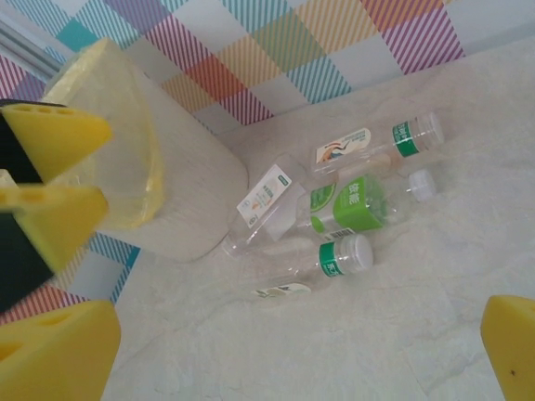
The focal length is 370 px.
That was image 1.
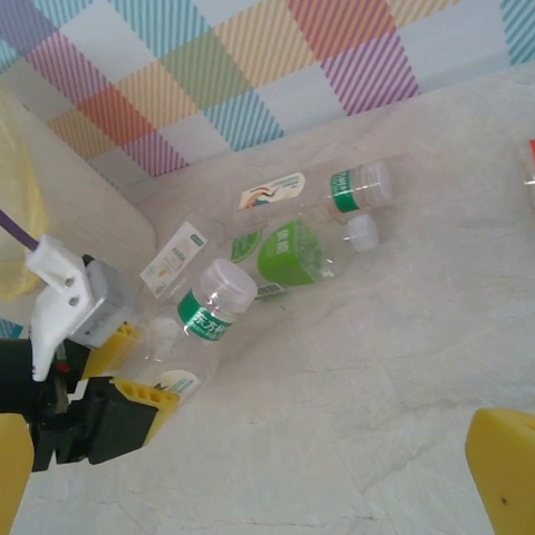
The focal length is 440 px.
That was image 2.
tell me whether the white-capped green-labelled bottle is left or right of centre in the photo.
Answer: left
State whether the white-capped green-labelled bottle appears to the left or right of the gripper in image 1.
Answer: right
